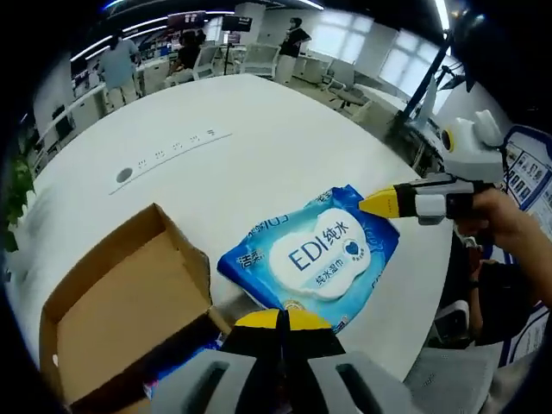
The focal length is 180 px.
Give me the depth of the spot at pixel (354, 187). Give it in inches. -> 13.5
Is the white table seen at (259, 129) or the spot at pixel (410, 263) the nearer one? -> spot at pixel (410, 263)
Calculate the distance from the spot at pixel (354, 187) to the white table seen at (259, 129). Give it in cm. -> 25.6
